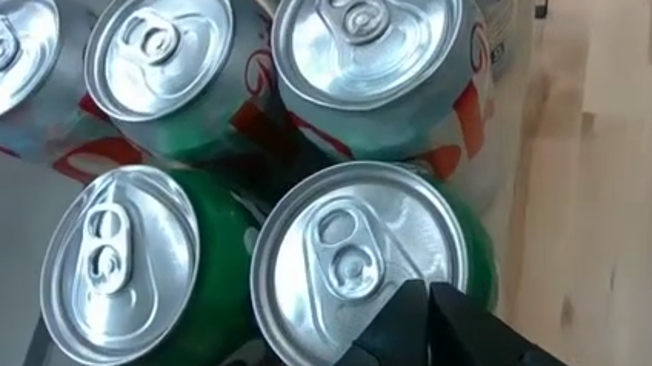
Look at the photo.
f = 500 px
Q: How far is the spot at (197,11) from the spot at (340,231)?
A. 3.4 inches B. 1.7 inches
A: A.
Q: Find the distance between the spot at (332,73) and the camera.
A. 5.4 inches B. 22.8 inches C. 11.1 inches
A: A.
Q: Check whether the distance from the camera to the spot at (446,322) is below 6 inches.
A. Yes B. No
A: A.
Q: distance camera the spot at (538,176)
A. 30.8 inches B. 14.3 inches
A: B.
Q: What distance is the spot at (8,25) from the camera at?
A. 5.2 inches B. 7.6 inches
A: B.
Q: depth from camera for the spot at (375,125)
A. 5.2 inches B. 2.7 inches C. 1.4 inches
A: A.
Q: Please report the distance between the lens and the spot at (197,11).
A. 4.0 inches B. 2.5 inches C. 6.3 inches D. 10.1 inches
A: C.
